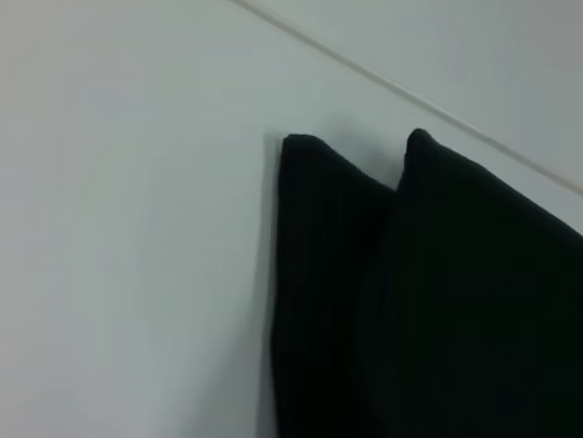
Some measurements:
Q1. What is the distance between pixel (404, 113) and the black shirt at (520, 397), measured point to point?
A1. Roughly 116 mm.

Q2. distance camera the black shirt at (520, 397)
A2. Roughly 283 mm.

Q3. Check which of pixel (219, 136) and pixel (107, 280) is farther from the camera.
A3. Pixel (219, 136).

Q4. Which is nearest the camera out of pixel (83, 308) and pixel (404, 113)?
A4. Pixel (83, 308).

